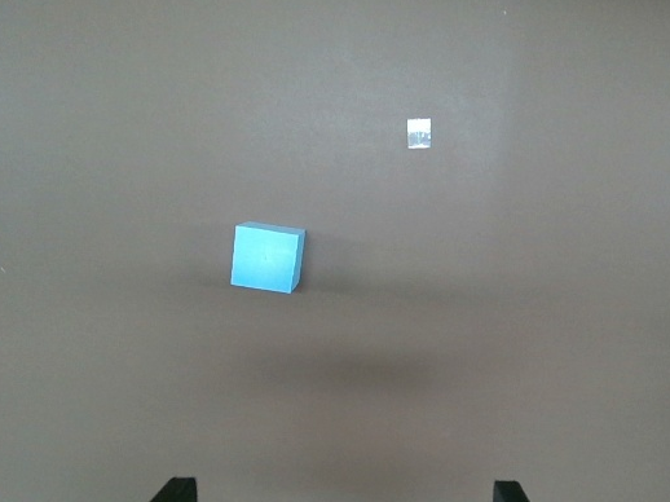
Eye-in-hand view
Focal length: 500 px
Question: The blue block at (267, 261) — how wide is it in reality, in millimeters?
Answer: 65mm

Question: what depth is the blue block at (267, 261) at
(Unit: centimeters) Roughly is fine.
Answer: 50cm

